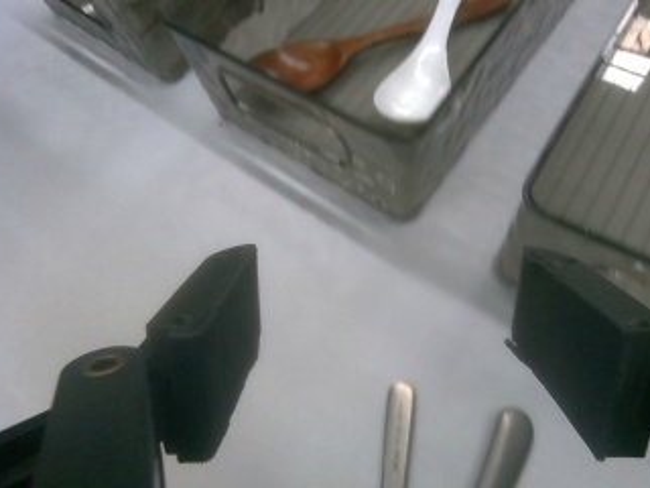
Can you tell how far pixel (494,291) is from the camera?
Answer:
Looking through the camera, pixel (494,291) is about 22.0 cm away.
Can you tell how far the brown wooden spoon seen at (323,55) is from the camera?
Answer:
Looking through the camera, the brown wooden spoon seen at (323,55) is about 27.2 cm away.
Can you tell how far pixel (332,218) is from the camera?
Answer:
Looking through the camera, pixel (332,218) is about 25.2 cm away.
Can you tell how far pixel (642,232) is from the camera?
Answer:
Looking through the camera, pixel (642,232) is about 21.9 cm away.
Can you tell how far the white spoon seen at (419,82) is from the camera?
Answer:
Looking through the camera, the white spoon seen at (419,82) is about 25.8 cm away.
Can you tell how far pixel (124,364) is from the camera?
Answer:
Looking through the camera, pixel (124,364) is about 6.7 cm away.
